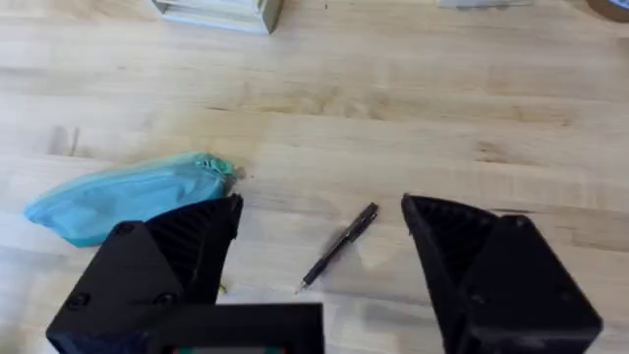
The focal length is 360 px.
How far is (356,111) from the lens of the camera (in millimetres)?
491

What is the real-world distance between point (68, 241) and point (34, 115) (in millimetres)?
227

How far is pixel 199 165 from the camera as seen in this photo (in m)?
0.43

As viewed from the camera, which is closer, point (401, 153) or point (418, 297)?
point (418, 297)

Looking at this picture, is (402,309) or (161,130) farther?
(161,130)

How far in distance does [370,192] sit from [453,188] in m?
0.10

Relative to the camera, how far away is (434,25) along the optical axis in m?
0.51

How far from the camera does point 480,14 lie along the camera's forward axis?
503mm

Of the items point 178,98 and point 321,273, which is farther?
point 178,98

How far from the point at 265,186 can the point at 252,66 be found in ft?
0.60

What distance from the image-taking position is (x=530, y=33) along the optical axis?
1.593 ft

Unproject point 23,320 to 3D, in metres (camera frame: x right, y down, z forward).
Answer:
(-0.398, 0.199, 0.483)

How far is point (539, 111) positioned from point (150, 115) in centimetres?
53.3

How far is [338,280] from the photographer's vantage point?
17.42 inches

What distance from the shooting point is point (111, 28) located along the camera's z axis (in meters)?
0.58

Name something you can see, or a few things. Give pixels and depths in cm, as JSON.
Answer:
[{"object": "dark pen", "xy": [338, 245], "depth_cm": 44.7}]

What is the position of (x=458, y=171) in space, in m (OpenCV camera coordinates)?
(0.176, -0.001, 0.453)

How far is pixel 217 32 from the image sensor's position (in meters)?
0.55
